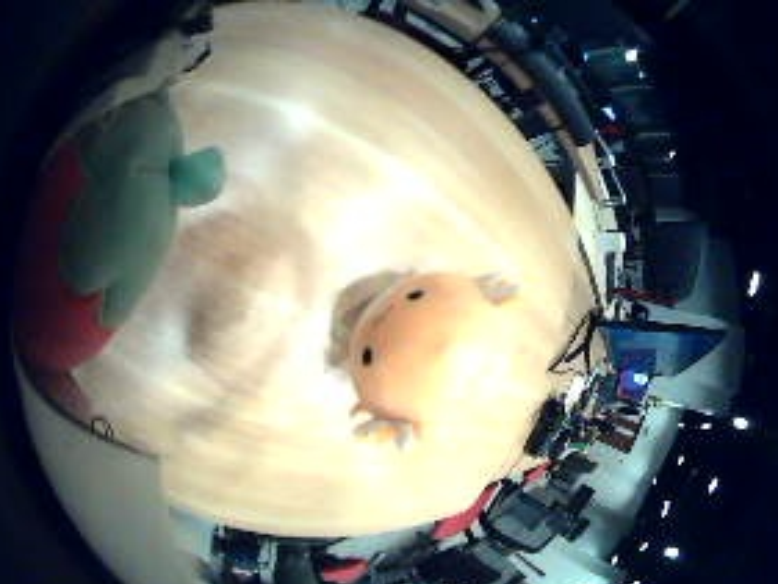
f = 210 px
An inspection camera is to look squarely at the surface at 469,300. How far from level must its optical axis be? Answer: about 35°
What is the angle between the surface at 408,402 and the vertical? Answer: about 41°
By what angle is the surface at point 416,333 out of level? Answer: about 64°
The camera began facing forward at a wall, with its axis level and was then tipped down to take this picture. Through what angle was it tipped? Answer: about 65°
